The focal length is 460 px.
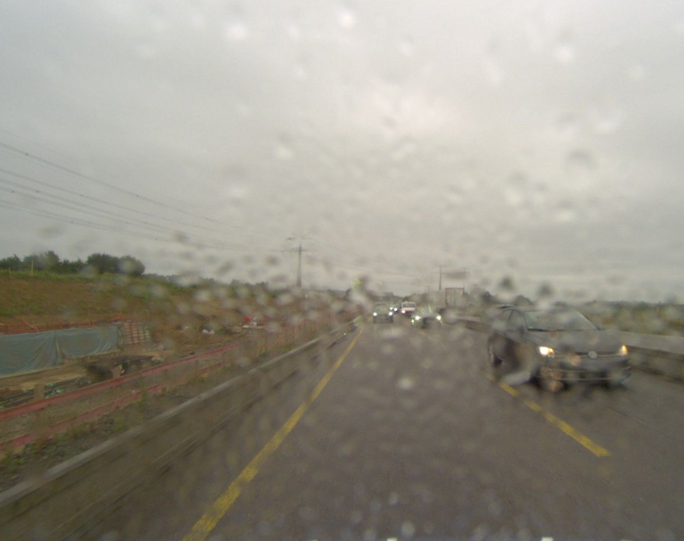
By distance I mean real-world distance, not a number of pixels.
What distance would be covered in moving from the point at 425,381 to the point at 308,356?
4.24 metres

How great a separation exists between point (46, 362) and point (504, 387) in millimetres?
42504

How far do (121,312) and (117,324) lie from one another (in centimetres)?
620

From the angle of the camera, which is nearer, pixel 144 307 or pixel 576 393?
pixel 576 393

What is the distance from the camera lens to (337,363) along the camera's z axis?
1319 cm

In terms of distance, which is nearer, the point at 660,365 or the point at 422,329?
the point at 660,365

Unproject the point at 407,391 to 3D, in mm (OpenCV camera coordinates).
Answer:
(1332, 2311, 8564)

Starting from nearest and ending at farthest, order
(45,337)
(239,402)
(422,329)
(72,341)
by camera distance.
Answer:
(239,402) → (422,329) → (45,337) → (72,341)

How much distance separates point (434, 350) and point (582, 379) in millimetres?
6909

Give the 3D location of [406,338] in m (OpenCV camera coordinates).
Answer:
(3.26, 3.22, 21.42)

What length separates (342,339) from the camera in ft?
70.5

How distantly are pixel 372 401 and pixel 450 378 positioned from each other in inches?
107

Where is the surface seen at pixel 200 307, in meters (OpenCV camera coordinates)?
(-22.53, 6.19, 78.49)

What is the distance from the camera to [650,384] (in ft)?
26.6

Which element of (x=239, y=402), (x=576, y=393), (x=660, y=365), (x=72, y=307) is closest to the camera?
(x=239, y=402)

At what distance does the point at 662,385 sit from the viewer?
7.88 m

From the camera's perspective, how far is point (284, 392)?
8.83 m

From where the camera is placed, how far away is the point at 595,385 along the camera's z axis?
8.18 metres

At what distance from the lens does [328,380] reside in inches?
402

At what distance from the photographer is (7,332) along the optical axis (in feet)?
126

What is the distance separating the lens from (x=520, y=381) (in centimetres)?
894

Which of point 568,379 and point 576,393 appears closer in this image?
point 576,393

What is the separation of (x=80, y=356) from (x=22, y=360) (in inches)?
180
